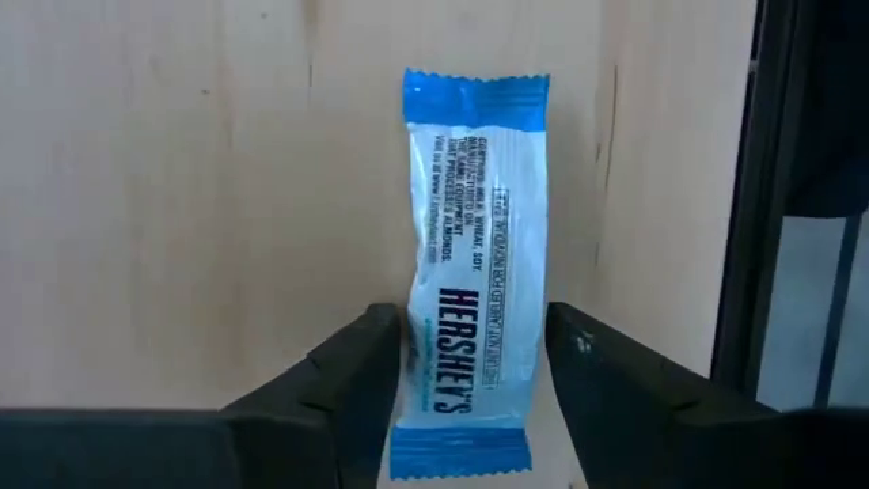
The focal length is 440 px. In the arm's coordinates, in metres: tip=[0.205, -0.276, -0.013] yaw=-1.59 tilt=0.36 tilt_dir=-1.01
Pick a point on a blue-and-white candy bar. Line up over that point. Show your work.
Blue-and-white candy bar: pixel (473, 258)
Going straight down, the gripper lands at: (478, 325)
Error right in the picture ≈ -0.006 m
Error up in the picture ≈ 0.019 m
Picture right, in the arm's axes = (cos(yaw), sin(yaw)) = (cos(-1.59), sin(-1.59)) = (-0.019, -1.000)
Picture up, in the arm's axes = (-sin(yaw), cos(yaw)) = (1.000, -0.019)
Move = error right × picture right + error up × picture up = -0.006 × (-0.019, -1.000) + 0.019 × (1.000, -0.019) = (0.019, 0.006) m
Target = tip + move = (0.205, -0.276) + (0.019, 0.006) = (0.224, -0.270) m
Distance to move = √(0.019² + 0.006²) = 0.01992 m
Lined up before moving (within 0.02 m)? 0.01992 < 0.02, so yes
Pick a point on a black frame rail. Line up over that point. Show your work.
Black frame rail: pixel (774, 204)
Going straight down, the gripper lands at: (478, 325)
Error right in the picture ≈ 0.091 m
Error up in the picture ≈ 0.028 m
Picture right, in the arm's axes = (cos(yaw), sin(yaw)) = (cos(-1.59), sin(-1.59)) = (-0.019, -1.000)
Picture up, in the arm's axes = (-sin(yaw), cos(yaw)) = (1.000, -0.019)
Move = error right × picture right + error up × picture up = 0.091 × (-0.019, -1.000) + 0.028 × (1.000, -0.019) = (0.026, -0.092) m
Target = tip + move = (0.205, -0.276) + (0.026, -0.092) = (0.231, -0.368) m
Distance to move = √(0.026² + (-0.092)²) = 0.096 m
Lined up before moving (within 0.02 m)? 0.096 ≥ 0.02, so no
